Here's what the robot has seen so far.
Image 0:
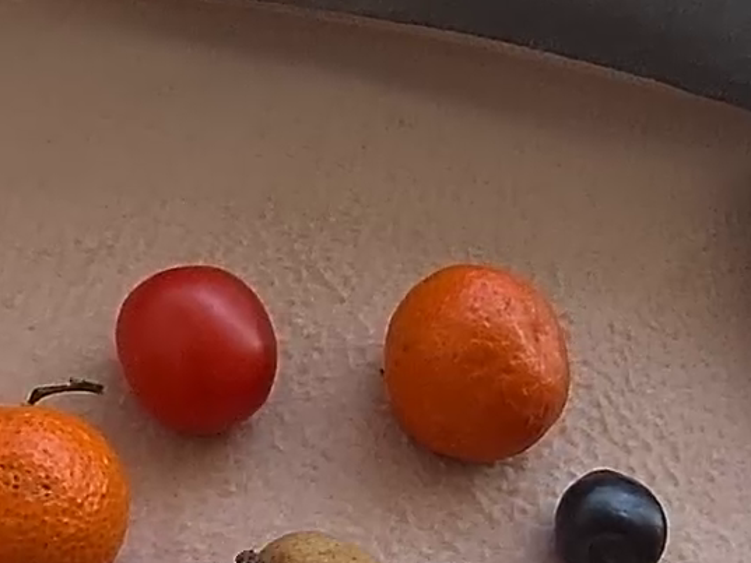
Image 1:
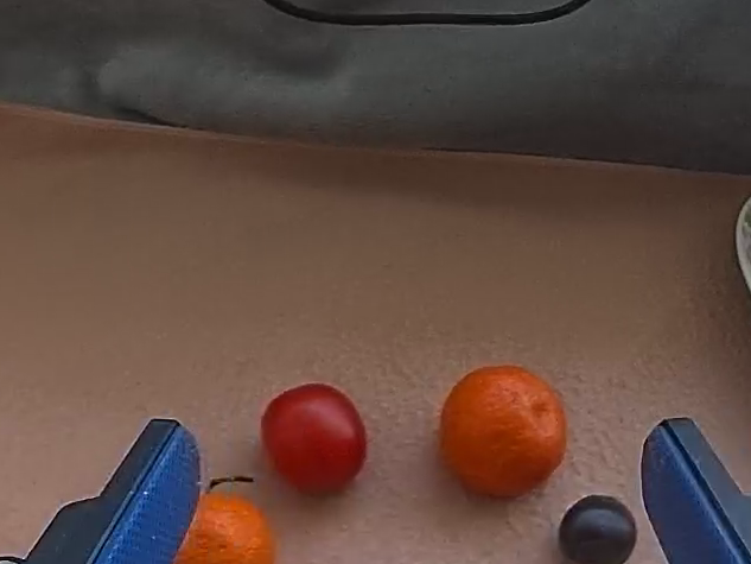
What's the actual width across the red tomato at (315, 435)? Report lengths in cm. ~3.2 centimeters.
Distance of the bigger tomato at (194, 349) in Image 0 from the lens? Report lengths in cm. ~15.7 centimeters.
